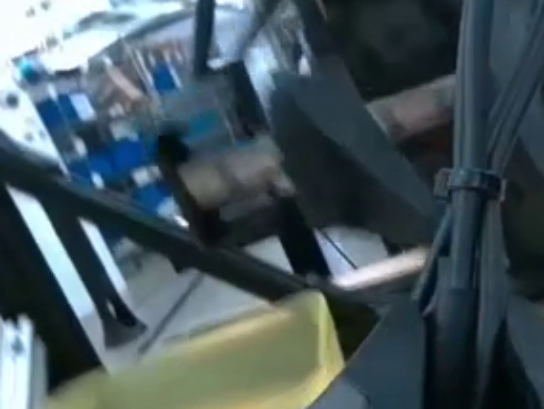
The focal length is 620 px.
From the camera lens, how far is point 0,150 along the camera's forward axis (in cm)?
44.4

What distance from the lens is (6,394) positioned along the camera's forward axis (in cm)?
44.6

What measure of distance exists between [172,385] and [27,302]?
0.128 m

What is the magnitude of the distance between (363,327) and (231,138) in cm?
24.7

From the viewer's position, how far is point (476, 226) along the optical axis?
9.0cm

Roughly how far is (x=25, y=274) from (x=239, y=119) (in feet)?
0.984

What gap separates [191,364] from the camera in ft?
1.351

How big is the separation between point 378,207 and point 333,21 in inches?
3.04

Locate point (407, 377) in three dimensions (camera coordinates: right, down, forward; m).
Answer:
(0.017, 0.021, 0.073)

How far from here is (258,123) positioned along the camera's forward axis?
217 mm

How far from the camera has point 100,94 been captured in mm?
4640

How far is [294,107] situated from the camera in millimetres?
196

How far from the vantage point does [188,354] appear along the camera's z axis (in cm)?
41.4

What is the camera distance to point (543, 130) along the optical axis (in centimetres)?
16.7

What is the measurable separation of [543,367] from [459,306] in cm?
1.7

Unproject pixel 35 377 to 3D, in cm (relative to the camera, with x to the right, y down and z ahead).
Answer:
(-15.9, 11.9, 45.2)

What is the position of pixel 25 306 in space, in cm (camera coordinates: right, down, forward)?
(-16.9, 7.3, 46.6)

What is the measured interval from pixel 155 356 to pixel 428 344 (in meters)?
0.356
